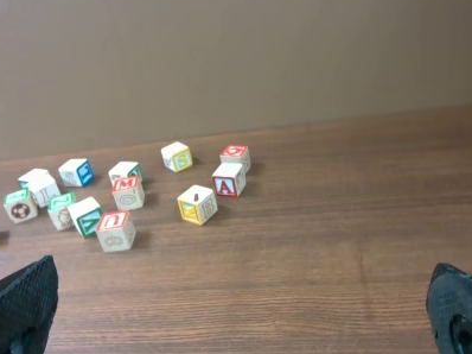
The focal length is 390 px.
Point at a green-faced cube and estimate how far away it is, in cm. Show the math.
Pixel: (84, 210)
Opposite edges: (81, 201), (94, 233)
Span in pixels = √((94 − 81)² + (233 − 201)²) = 35 px
Real span ≈ 3.9 cm
Depth = focal length × real span ÷ span in pixels = 390 × 3.9 ÷ 35 = 43.5 cm
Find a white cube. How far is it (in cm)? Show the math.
Pixel: (116, 229)
Opposite edges: (96, 231), (135, 231)
Span in pixels = 135 − 96 = 39 px
Real span ≈ 3.9 cm
Depth = focal length × real span ÷ span in pixels = 390 × 3.9 ÷ 39 = 39.0 cm
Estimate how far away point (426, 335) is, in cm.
26.9
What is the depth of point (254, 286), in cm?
33.4
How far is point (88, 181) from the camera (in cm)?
55.3
